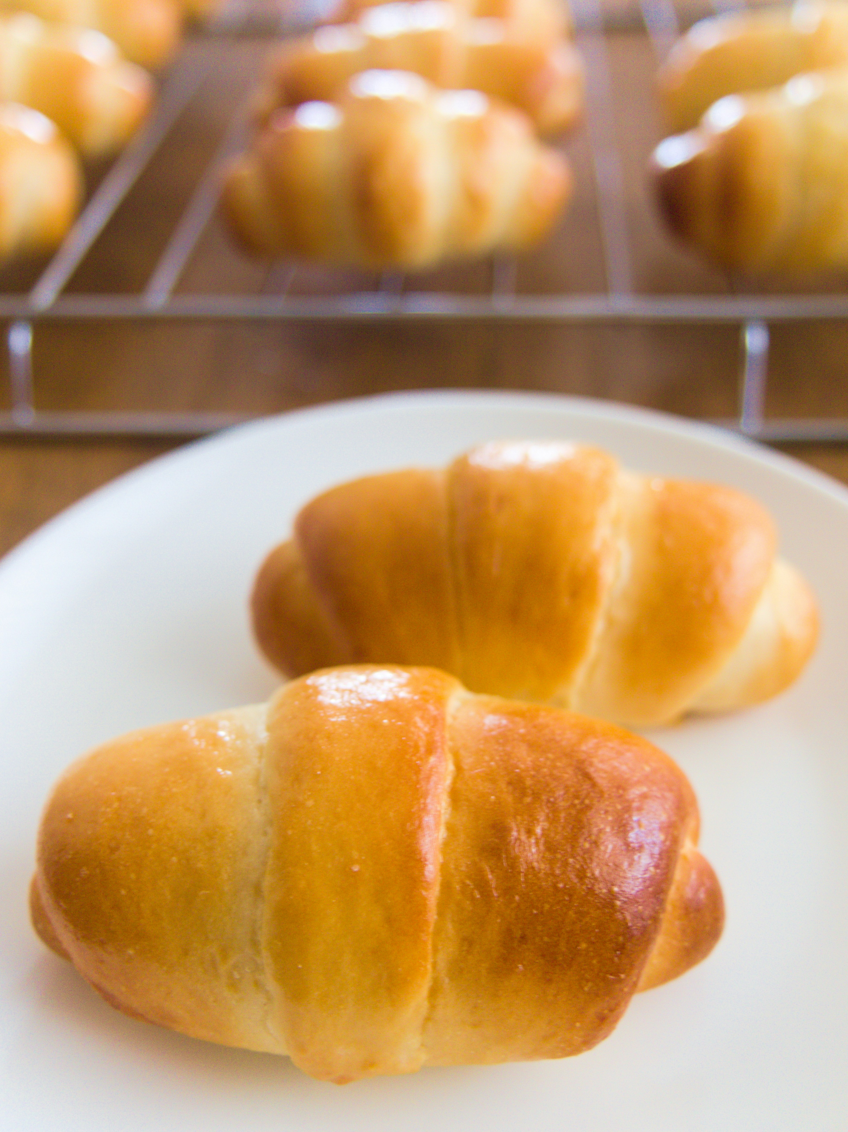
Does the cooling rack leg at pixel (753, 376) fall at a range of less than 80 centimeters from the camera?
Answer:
Yes
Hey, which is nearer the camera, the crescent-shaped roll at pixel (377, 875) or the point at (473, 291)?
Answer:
Of the crescent-shaped roll at pixel (377, 875) and the point at (473, 291), the camera is closer to the crescent-shaped roll at pixel (377, 875).
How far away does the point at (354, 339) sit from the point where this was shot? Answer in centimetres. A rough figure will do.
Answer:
In this image, the depth of the point at (354, 339) is roughly 45 centimeters.
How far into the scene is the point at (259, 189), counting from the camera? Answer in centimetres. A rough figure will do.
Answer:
Measured from the camera, the point at (259, 189) is 43 centimeters away.
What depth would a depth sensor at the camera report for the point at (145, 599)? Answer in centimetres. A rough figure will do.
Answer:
The point at (145, 599) appears at a camera distance of 34 centimeters.
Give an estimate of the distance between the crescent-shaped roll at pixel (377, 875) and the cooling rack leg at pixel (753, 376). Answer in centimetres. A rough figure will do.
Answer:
The distance separating the crescent-shaped roll at pixel (377, 875) and the cooling rack leg at pixel (753, 376) is roughly 20 centimeters.
